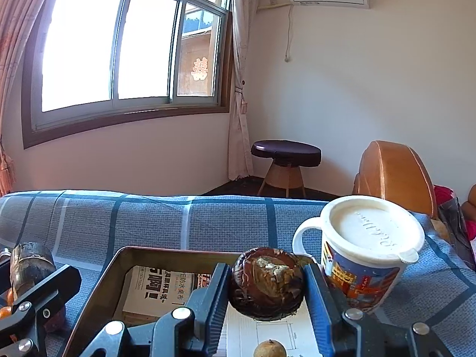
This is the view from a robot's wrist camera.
Question: Point to a small tan longan.
Answer: (x=269, y=354)

Question: Point to a lidded white mug.
Answer: (x=368, y=252)

Question: Give the pixel coordinates of the dark round fruit.
Answer: (x=267, y=291)

